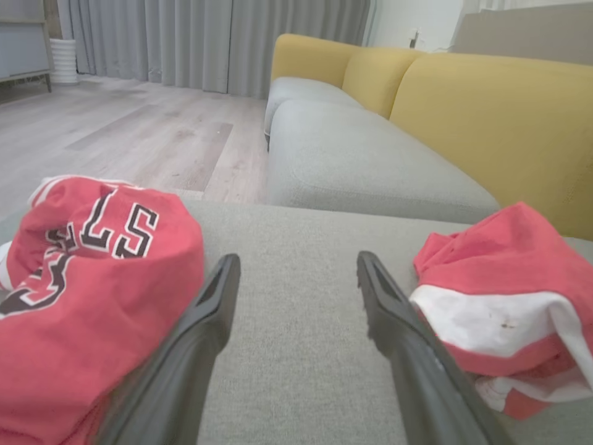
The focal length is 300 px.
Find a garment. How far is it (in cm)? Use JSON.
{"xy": [513, 308], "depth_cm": 16.0}
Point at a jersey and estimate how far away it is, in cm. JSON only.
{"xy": [74, 290], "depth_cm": 17.3}
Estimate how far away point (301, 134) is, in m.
0.939
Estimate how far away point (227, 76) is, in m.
3.452
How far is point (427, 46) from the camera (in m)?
1.900
